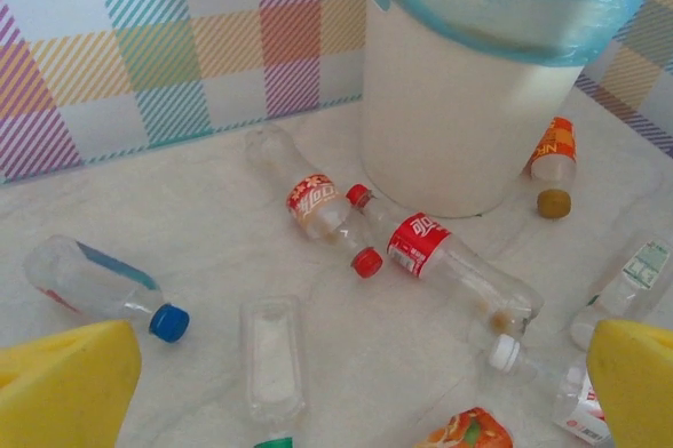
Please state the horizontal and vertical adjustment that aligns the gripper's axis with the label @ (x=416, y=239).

Right by 6.0 cm, down by 19.9 cm.

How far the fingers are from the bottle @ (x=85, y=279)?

Approx. 42.5 cm.

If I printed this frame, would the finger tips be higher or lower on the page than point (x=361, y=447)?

Higher.

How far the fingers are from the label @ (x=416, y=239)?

Approx. 39.1 cm.

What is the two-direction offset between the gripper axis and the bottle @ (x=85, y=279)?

Left by 26.1 cm, down by 20.2 cm.

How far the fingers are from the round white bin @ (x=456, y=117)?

Approx. 38.2 cm.

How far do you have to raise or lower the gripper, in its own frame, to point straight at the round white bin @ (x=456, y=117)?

Down by 7.3 cm.

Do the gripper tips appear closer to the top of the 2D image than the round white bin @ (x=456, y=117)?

No.

